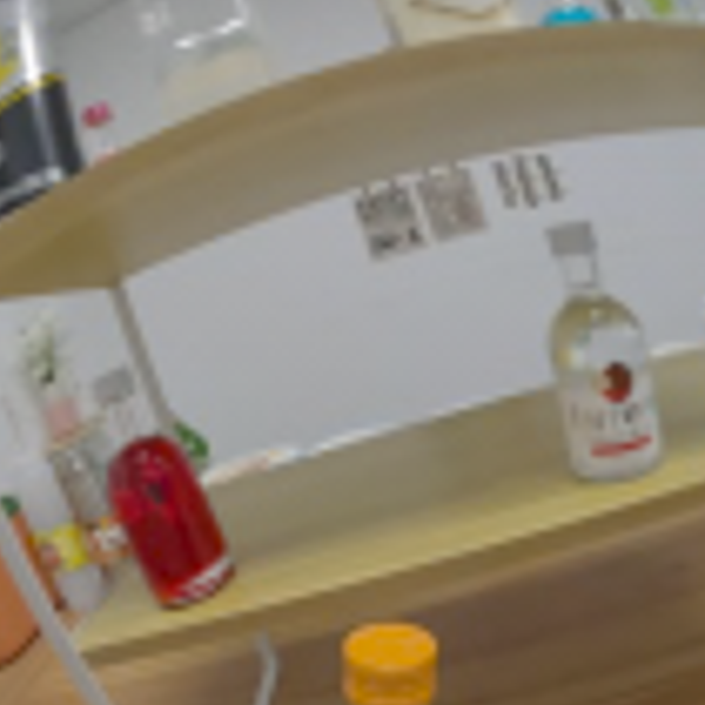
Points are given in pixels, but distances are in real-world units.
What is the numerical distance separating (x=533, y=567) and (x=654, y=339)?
1.84 metres

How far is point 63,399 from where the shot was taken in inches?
53.17

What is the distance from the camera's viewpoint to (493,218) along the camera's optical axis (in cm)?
197.4

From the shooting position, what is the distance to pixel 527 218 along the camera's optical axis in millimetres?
1966

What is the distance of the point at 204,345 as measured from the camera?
6.807 feet

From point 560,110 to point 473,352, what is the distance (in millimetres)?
1799

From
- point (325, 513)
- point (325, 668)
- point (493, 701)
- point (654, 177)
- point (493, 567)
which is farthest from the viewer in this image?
point (654, 177)

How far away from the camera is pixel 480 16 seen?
189 mm

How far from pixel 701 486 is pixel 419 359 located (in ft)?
6.12

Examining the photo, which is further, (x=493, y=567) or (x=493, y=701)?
(x=493, y=701)

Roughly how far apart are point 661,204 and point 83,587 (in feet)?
7.02

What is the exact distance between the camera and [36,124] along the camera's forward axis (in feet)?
0.65

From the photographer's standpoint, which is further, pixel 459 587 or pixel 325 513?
pixel 459 587

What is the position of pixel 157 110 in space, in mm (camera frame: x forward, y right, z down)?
(1994, -715, -954)

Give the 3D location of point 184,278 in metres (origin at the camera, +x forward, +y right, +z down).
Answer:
(2.053, -0.595, -0.287)

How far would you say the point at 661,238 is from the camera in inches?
76.56

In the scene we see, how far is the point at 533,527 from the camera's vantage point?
19.2 cm

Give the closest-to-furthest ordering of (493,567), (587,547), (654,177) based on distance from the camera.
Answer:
(493,567) < (587,547) < (654,177)

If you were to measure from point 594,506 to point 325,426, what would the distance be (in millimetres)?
1918

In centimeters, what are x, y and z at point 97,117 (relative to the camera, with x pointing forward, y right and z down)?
(31.4, -15.2, -15.4)

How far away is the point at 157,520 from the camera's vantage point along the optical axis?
0.699 ft

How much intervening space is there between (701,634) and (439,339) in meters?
1.76
